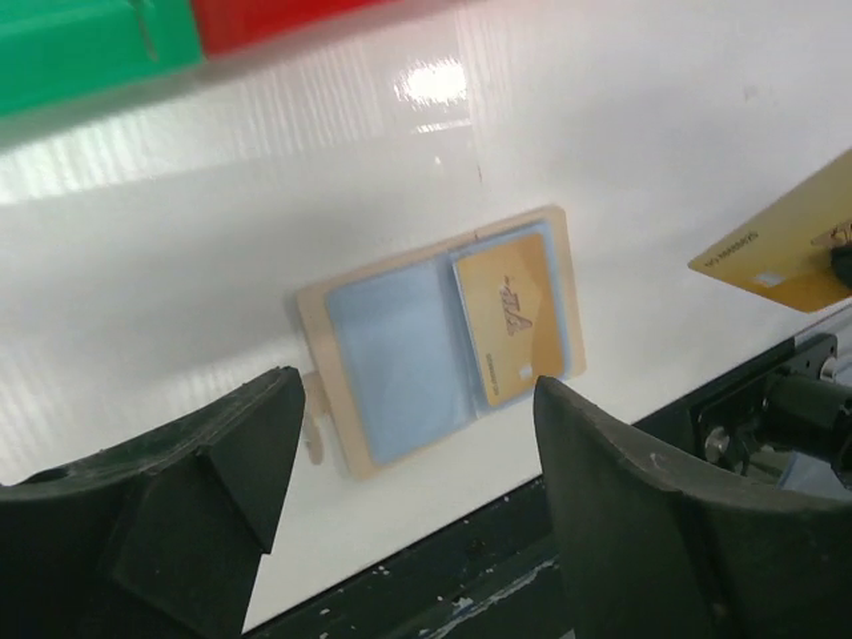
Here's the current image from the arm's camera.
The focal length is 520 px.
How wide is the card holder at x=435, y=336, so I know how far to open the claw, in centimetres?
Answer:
Approximately 9.8 centimetres
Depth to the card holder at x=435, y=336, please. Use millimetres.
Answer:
Approximately 270 millimetres
